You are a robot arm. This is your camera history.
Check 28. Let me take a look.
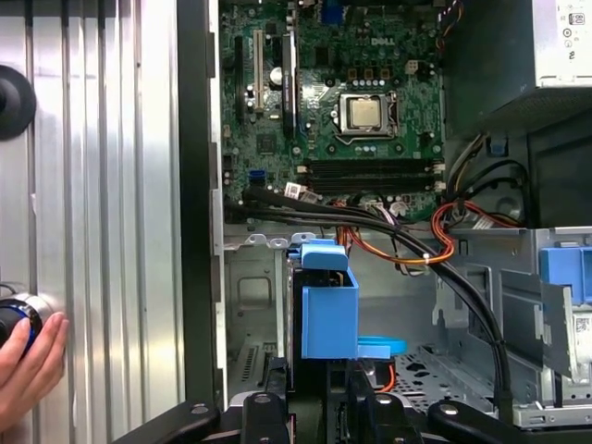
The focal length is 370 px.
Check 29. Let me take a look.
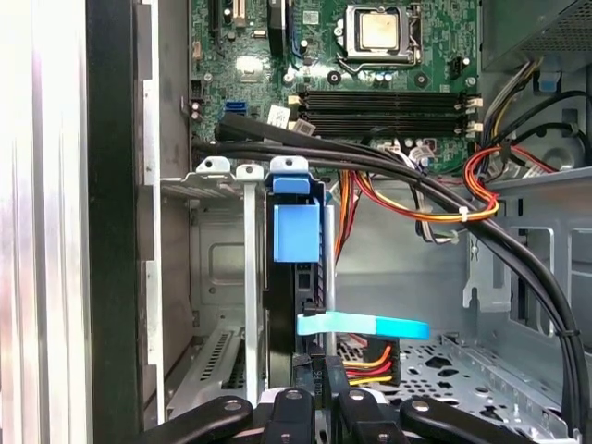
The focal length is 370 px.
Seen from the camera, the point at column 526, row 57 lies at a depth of twelve inches.
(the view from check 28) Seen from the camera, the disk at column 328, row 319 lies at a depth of five inches.
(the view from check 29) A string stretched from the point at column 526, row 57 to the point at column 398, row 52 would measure four inches.
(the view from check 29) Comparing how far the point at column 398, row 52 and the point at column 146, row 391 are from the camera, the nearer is the point at column 146, row 391.
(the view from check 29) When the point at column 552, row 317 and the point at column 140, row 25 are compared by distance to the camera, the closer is the point at column 140, row 25.
